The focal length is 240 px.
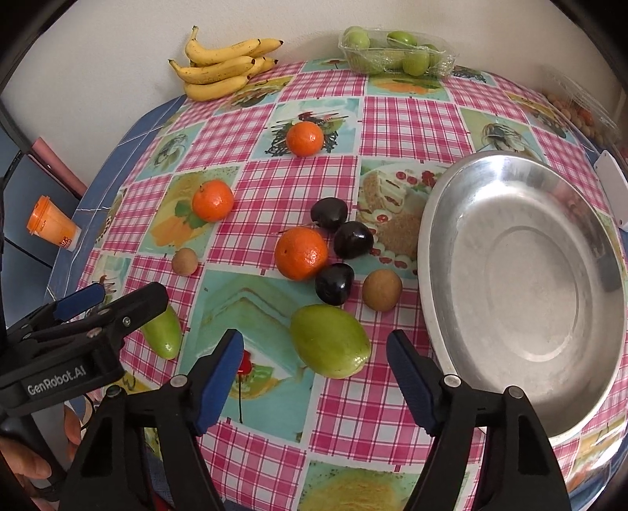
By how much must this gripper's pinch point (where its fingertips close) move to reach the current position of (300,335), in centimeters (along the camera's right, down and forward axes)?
(-0.8, 0.0, 0.5)

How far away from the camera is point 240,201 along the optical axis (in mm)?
221

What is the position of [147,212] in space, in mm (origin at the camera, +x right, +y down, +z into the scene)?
(-221, -77, 261)

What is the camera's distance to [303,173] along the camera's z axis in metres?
0.21

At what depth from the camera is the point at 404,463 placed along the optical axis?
0.360 feet

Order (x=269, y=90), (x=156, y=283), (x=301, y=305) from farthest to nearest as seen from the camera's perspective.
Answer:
(x=269, y=90) → (x=301, y=305) → (x=156, y=283)

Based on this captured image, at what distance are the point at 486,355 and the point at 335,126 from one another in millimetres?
261

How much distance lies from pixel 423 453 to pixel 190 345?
0.19 m

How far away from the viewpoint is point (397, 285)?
0.14 meters

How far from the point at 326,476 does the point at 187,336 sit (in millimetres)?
153

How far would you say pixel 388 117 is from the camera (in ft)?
0.73

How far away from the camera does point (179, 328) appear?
0.555 feet

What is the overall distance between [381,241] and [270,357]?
0.382 ft

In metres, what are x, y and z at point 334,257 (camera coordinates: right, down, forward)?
(0.016, -0.009, 0.177)

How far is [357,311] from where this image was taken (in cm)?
15.8

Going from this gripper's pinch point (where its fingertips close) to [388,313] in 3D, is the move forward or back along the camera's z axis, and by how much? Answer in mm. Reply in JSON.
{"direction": "forward", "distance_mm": 23}

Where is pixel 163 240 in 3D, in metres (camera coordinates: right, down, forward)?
(-0.167, -0.033, 0.229)

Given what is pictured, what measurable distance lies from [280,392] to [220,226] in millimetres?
156

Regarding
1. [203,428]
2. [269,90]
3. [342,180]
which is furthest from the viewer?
[269,90]

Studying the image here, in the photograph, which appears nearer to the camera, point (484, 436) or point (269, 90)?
point (484, 436)

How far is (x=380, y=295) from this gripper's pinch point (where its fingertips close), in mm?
45

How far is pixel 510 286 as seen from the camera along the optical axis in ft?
0.45

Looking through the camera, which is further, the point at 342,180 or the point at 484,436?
the point at 342,180

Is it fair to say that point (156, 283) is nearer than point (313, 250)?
Yes

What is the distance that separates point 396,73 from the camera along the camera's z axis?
0.26m

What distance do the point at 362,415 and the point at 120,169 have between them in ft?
1.93

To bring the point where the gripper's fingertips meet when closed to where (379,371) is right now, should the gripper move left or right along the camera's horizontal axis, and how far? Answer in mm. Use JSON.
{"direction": "right", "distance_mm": 41}
